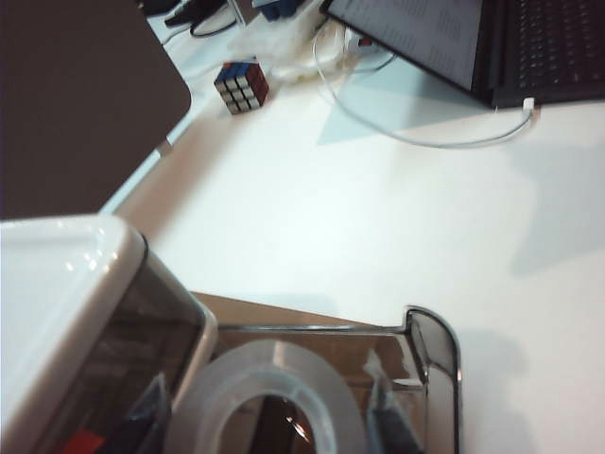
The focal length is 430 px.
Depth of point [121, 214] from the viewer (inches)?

approximately 24.9 in

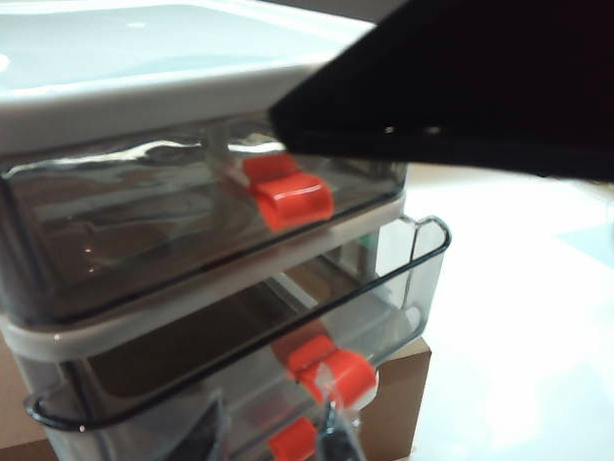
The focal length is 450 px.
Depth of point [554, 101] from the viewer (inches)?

approximately 3.1 in

